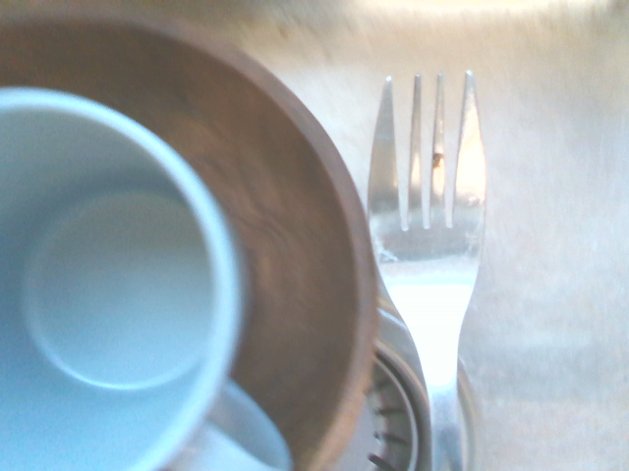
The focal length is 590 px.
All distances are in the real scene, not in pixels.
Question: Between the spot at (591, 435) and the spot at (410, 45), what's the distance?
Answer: 15.9 centimetres

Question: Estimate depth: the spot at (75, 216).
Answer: 20.6 centimetres

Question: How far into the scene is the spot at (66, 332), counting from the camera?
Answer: 20.5 centimetres

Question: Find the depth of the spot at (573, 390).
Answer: 21.9 centimetres

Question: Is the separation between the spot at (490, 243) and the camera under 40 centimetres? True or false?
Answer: true

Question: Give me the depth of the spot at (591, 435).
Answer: 21.8 centimetres

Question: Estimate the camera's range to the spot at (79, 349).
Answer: 20.4 centimetres

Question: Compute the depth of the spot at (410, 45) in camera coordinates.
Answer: 22.8 centimetres

